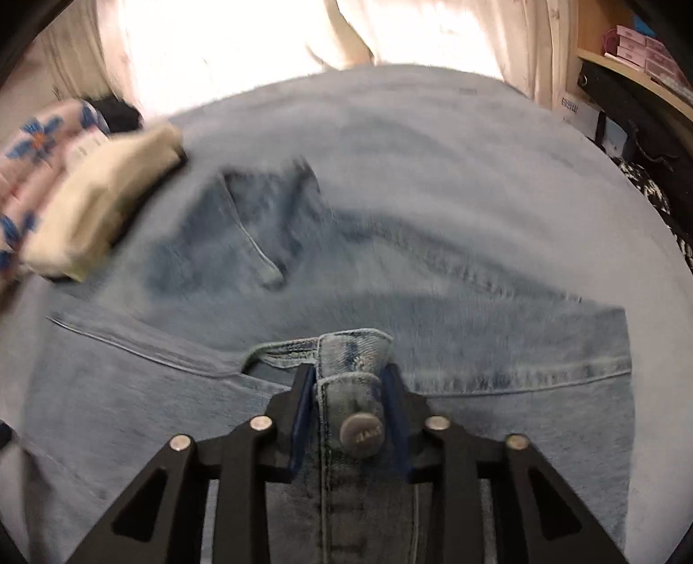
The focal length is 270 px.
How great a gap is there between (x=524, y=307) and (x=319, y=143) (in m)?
0.31

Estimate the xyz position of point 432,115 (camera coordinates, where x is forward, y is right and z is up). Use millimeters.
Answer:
(361, 136, 268)

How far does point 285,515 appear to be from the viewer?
3.73 inches

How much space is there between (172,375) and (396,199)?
23.0 cm

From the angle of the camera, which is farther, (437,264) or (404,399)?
(437,264)

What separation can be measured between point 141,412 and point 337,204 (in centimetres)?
23.2

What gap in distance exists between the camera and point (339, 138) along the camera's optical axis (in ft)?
1.10

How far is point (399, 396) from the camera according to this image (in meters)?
0.09

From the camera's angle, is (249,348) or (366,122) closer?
(249,348)

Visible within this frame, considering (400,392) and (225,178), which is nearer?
(400,392)

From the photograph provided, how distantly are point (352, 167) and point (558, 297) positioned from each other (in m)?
0.24

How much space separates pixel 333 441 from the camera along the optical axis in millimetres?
95

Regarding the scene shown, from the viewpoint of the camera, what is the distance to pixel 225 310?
0.18 metres

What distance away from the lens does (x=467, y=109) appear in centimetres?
38.0

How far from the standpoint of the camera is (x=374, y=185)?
25.4cm

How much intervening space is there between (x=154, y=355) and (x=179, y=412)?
5.5 cm

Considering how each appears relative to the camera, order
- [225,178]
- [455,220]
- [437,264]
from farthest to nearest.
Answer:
1. [225,178]
2. [455,220]
3. [437,264]

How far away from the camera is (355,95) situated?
45.7 cm

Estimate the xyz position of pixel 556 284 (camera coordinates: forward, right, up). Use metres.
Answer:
(0.163, 0.162, 0.001)

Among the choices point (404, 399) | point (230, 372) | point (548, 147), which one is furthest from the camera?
point (548, 147)

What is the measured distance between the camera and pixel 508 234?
0.20 metres

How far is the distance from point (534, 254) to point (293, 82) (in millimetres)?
811

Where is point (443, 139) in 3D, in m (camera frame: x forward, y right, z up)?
(0.308, 0.127, 0.190)
